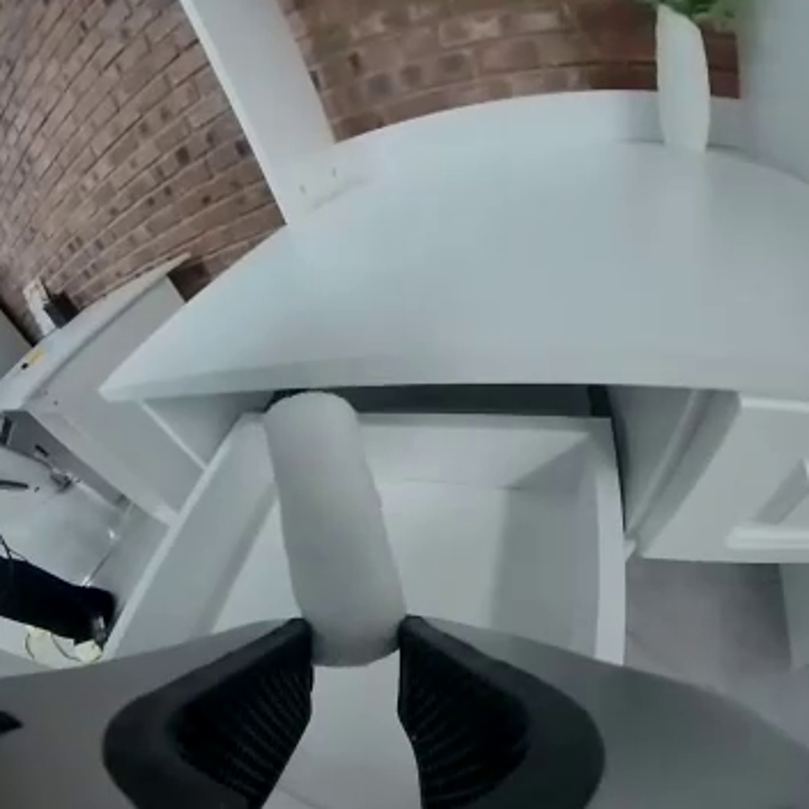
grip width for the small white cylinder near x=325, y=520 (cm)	3
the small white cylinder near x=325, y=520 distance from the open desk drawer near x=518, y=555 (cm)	21
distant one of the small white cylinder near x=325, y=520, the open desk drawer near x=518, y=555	open desk drawer
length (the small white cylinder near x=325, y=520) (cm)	9
